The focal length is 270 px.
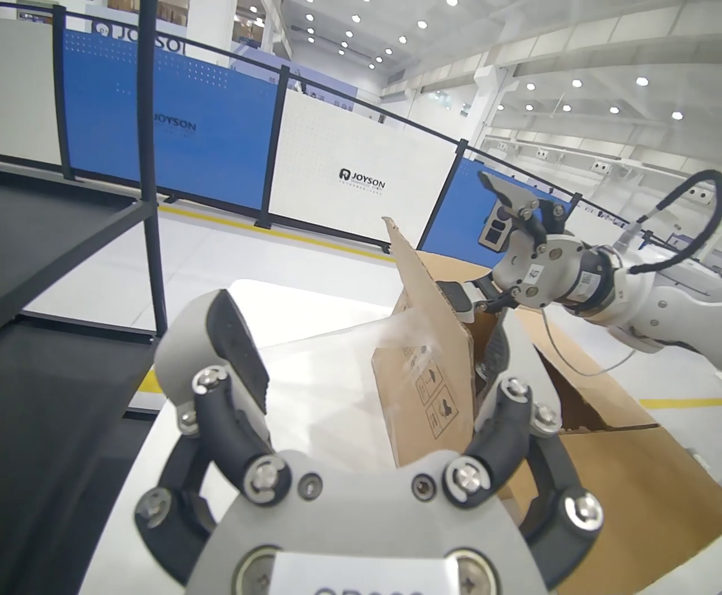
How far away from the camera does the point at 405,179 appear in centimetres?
235.9

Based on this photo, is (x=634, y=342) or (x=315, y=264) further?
(x=315, y=264)

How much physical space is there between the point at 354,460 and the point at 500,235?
33.0 cm

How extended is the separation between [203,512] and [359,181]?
2472 mm

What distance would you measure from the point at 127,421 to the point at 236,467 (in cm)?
108.1

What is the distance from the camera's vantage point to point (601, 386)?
34.5 centimetres

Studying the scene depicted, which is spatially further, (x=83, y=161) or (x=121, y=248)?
(x=83, y=161)

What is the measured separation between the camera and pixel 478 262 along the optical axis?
297.4 cm

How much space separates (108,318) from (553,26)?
689.0cm

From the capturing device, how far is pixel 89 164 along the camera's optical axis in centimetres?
185.7

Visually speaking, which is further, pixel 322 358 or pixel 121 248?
pixel 121 248

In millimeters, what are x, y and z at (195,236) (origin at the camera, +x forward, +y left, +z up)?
(1884, 1241, 438)

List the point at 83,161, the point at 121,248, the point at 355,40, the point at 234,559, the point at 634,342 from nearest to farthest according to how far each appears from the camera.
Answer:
the point at 234,559
the point at 634,342
the point at 121,248
the point at 83,161
the point at 355,40

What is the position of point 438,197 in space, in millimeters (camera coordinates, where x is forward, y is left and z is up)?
(2497, -647, 931)

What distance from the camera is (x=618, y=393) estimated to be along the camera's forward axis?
0.346 metres

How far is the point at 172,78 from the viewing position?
1.700m

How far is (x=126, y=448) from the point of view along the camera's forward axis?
0.734 m

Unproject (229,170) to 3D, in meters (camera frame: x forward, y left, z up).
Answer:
(2.087, 1.103, 1.009)

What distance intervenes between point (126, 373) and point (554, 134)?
8.029m

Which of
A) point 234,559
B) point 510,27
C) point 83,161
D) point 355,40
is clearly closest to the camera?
point 234,559

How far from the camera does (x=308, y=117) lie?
6.514ft

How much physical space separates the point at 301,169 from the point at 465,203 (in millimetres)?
1530

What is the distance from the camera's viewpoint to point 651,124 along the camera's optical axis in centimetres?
462.0
